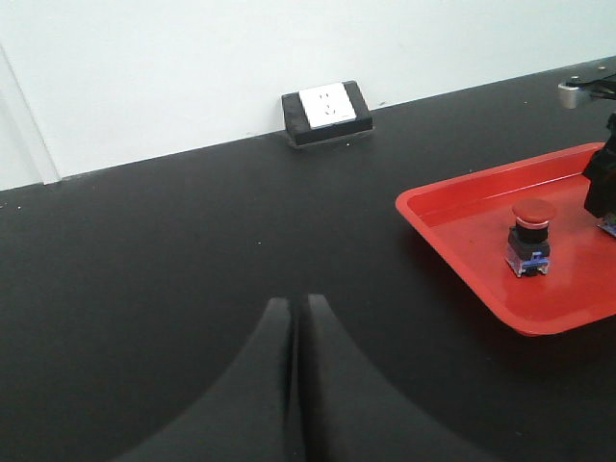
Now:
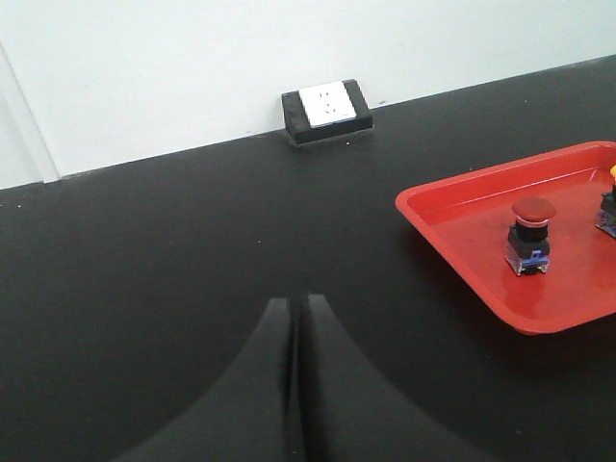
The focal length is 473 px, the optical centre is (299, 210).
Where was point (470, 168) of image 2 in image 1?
[470, 169]
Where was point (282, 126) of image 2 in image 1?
[282, 127]
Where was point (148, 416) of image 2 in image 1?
[147, 417]
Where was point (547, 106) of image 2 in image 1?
[547, 107]
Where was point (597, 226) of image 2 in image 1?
[598, 226]
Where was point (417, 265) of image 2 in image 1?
[417, 266]
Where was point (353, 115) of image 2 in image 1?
[353, 116]
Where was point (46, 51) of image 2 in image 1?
[46, 52]
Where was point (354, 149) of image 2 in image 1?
[354, 150]
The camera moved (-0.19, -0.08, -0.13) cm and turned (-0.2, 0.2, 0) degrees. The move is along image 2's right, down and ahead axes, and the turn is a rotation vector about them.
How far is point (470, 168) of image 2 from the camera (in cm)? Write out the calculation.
Match in image 1: (470, 169)
Lens distortion: small
Without the rotation = (470, 169) rotated by (0.2, -0.2, 0) degrees = (468, 167)
Parallax in x = 468 − 470 = -2 px, too small to triangulate
Depth by eye ≈ 70.1 cm
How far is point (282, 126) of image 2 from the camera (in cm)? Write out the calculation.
Match in image 1: (282, 127)
Lens distortion: small
Without the rotation = (282, 127) rotated by (0.2, -0.2, 0) degrees = (280, 125)
Parallax in x = 280 − 282 = -2 px, too small to triangulate
Depth by eye ≈ 92.3 cm
